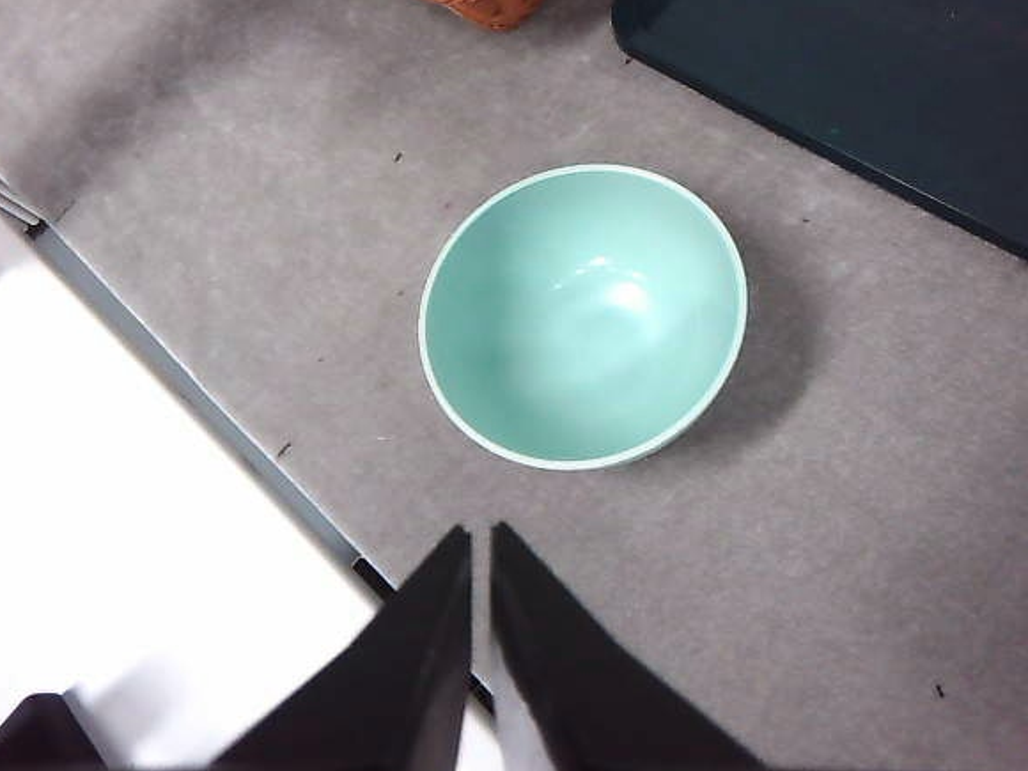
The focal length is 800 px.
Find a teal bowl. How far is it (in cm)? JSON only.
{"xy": [585, 316], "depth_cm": 33.9}
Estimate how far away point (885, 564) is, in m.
0.281
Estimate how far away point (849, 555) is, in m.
0.285
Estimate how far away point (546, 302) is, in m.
0.341
